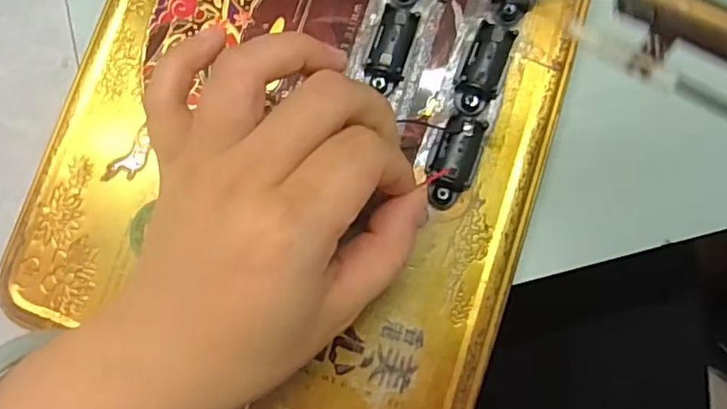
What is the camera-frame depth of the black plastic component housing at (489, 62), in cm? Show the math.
Edge pixels: (497, 24), (467, 115)
Physical size parallel to the image plane ≈ 3.7 cm
Apparent size = sqrt((497 - 467)^2 + (115 - 24)^2) = 96 px
Focal length ≈ 590 px
Distance = focal length * physical size / apparent size = 590 * 3.7 / 96 = 22.7 cm
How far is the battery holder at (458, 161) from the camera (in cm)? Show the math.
Edge pixels: (470, 116), (437, 209)
Physical size parallel to the image plane ≈ 3.7 cm
Apparent size = sqrt((470 - 437)^2 + (209 - 116)^2) = 99 px
Distance = focal length * physical size / apparent size = 590 * 3.7 / 99 = 22.1 cm
